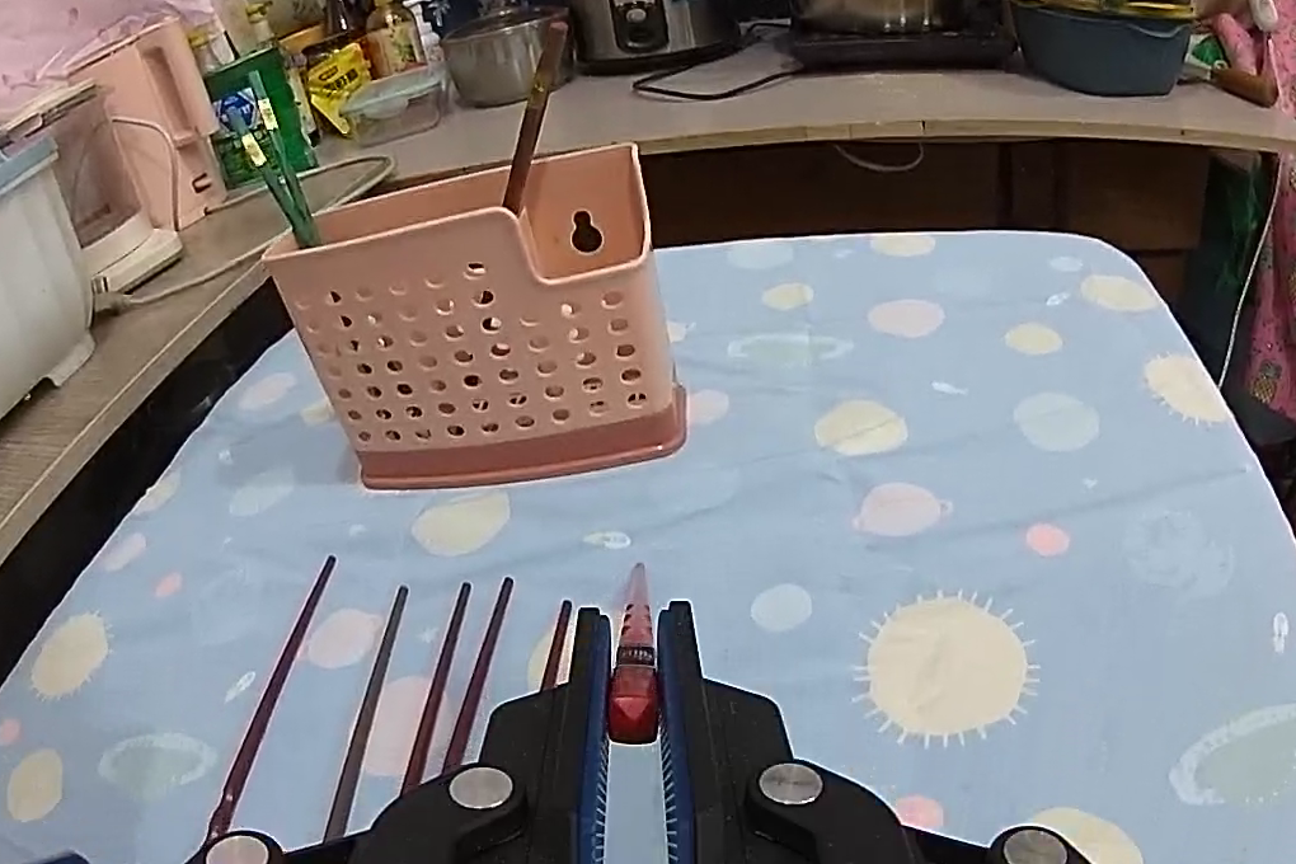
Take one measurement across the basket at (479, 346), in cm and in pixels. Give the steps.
Physical size ≈ 15.9 cm
Edges: (445, 180), (504, 482)
Size in pixels = √((504 - 445)² + (482 - 180)²) = 308 px
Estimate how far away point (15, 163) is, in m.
0.41
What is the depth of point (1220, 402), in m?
0.34
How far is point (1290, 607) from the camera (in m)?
0.23
